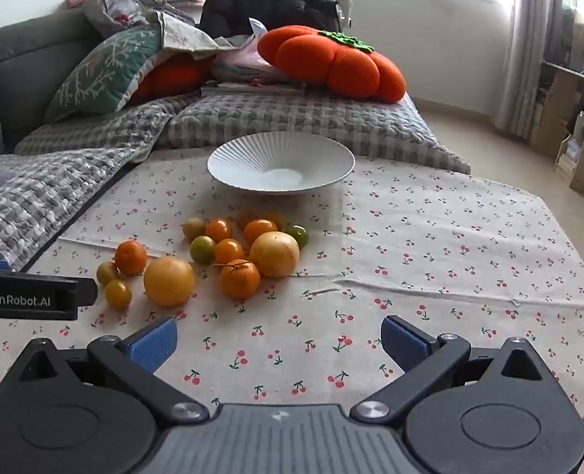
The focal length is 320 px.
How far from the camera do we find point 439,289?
308 mm

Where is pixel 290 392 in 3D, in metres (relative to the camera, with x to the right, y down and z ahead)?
(0.000, 0.118, 0.220)

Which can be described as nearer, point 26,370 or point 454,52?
point 26,370

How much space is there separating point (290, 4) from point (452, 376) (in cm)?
140.3

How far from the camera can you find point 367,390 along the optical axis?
22.0cm

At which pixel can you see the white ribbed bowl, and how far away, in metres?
[280, 165], 0.498 metres

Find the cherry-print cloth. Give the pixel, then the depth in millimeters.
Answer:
[429, 263], 342 millimeters

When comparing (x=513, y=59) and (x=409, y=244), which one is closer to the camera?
(x=409, y=244)

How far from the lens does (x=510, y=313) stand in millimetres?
275

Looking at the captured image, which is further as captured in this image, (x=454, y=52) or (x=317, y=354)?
(x=454, y=52)

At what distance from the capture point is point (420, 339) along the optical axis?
9.9 cm

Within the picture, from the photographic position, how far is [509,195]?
1.564 ft

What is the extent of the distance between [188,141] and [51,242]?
32.5cm

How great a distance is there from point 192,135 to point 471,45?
2292 millimetres

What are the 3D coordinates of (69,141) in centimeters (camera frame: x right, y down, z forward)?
(-51.8, -22.9, 58.2)

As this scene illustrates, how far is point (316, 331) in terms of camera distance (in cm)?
26.7

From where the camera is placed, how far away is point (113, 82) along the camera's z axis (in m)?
0.56

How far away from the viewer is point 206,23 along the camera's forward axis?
105.9 centimetres

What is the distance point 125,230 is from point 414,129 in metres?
0.52
